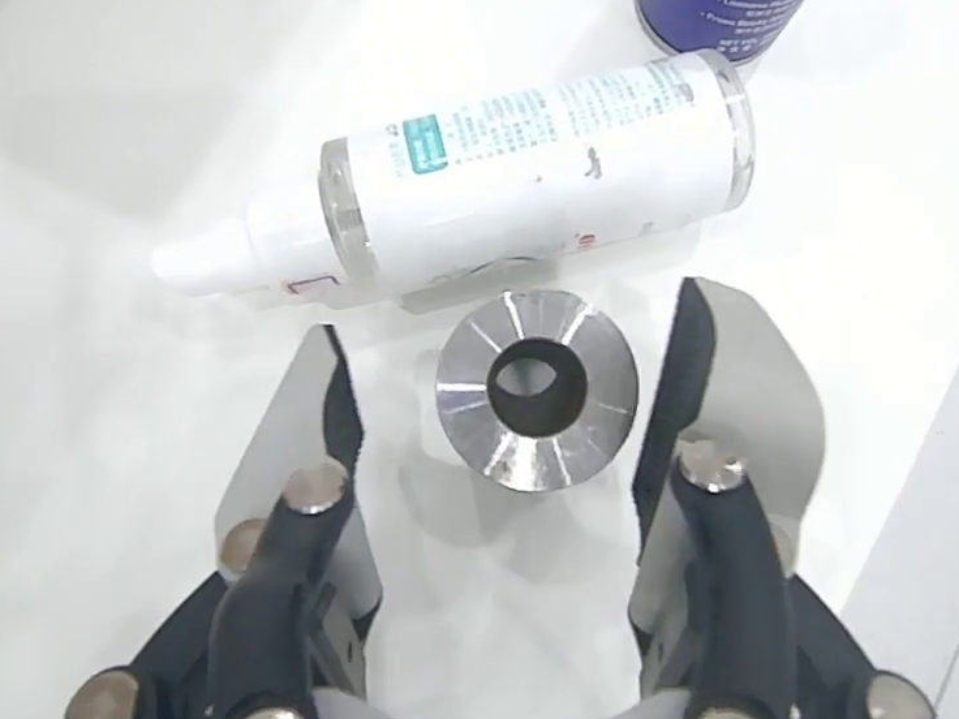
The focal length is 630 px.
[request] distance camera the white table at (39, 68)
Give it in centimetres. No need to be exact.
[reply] 17 centimetres
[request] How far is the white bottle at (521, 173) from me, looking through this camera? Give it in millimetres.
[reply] 129 millimetres
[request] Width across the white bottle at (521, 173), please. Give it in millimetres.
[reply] 35 millimetres
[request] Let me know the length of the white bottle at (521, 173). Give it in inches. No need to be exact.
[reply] 5 inches
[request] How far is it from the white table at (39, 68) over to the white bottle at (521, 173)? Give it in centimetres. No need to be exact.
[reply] 15 centimetres
